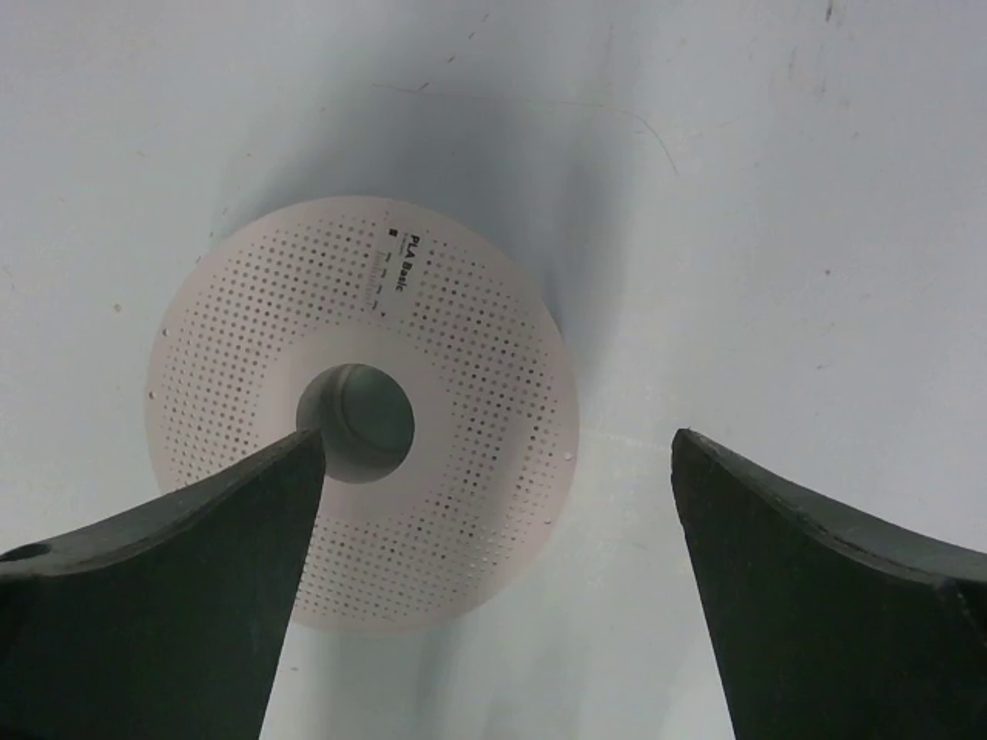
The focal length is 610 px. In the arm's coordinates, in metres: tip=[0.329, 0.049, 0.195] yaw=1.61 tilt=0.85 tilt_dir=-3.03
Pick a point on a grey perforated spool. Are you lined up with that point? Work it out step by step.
Grey perforated spool: pixel (330, 284)
Going straight down, the gripper lands at: (522, 401)
Offset right in the image ≈ -0.082 m
Offset up in the image ≈ 0.051 m
Image right, in the arm's axes = (cos(yaw), sin(yaw)) = (cos(1.61), sin(1.61)) = (-0.039, 0.999)
Image up, in the arm's axes = (-sin(yaw), cos(yaw)) = (-0.999, -0.039)
Move = offset right * image right + offset up * image up = -0.082 * (-0.039, 0.999) + 0.051 * (-0.999, -0.039) = (-0.048, -0.084) m
Target = tip + move = (0.329, 0.049) + (-0.048, -0.084) = (0.281, -0.035) m
Distance to move = sqrt((-0.048)^2 + (-0.084)^2) = 0.097 m
Lined up (within 0.02 m)? 0.097 >= 0.02, so no
